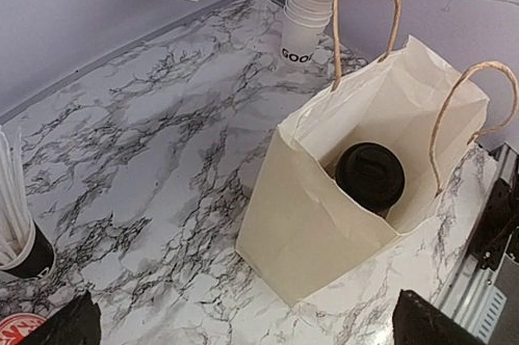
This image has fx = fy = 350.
jaw tips to the bag at (x=319, y=222) forward along the gripper's pointing direction: 14 centimeters
the bag at (x=319, y=222) horizontal offset from tool tip: Right 6 centimeters
